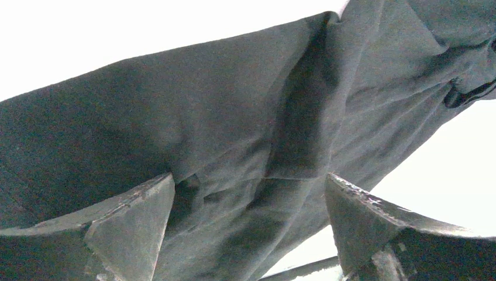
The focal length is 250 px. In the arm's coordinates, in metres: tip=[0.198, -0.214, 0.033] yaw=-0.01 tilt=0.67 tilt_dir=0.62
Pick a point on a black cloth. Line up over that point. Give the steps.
Black cloth: pixel (257, 110)
Going straight down, the gripper lands at: (226, 158)
Offset right in the image: about 0.027 m
Offset up in the image: about 0.026 m
Image right, in the arm's axes = (cos(yaw), sin(yaw)) = (cos(-0.01), sin(-0.01)) = (1.000, -0.010)
Image up, in the arm's axes = (-sin(yaw), cos(yaw)) = (0.010, 1.000)
Move = offset right * image right + offset up * image up = 0.027 * (1.000, -0.010) + 0.026 * (0.010, 1.000) = (0.027, 0.026) m
Goal = tip + move = (0.198, -0.214) + (0.027, 0.026) = (0.225, -0.188) m
Distance to move = sqrt(0.027^2 + 0.026^2) = 0.037 m
Lined up before moving (within 0.02 m)? 0.037 >= 0.02, so no
